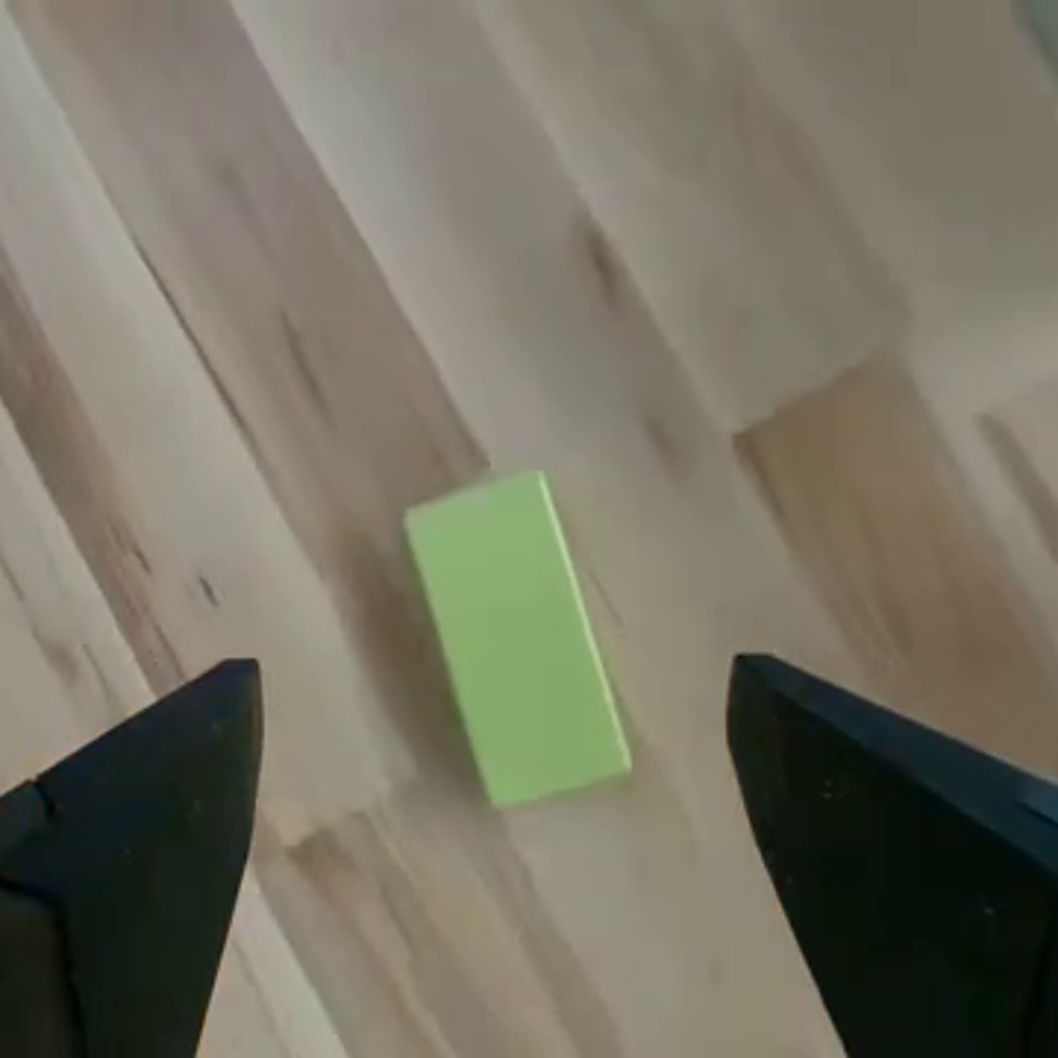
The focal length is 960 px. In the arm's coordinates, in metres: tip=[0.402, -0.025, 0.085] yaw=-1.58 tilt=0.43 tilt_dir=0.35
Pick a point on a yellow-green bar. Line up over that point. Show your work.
Yellow-green bar: at (515, 645)
Spot straight below the gripper: (532, 645)
Gap right in the picture ≈ -0.003 m
Gap up in the picture ≈ 0.000 m
Picture right, in the arm's axes = (cos(yaw), sin(yaw)) = (cos(-1.58), sin(-1.58)) = (-0.009, -1.000)
Picture up, in the arm's axes = (-sin(yaw), cos(yaw)) = (1.000, -0.009)
Move = gap right × picture right + gap up × picture up = -0.003 × (-0.009, -1.000) + 0.000 × (1.000, -0.009) = (0.000, 0.003) m
Target = tip + move = (0.402, -0.025) + (0.000, 0.003) = (0.402, -0.022) m
Distance to move = √(0.000² + 0.003²) = 0.003 m
Lined up before the move (within 0.02 m)? 0.003 < 0.02, so yes
